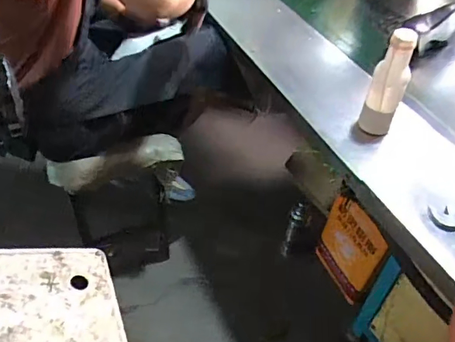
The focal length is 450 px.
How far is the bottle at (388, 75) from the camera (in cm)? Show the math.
Endpoints: (411, 29), (367, 133)
Actual span ≈ 20.5 cm
Span in pixels = √((411 − 367)² + (133 − 29)²) = 113 px
Depth = focal length × actual span / span in pixels = 450 × 20.5 / 113 = 81.6 cm
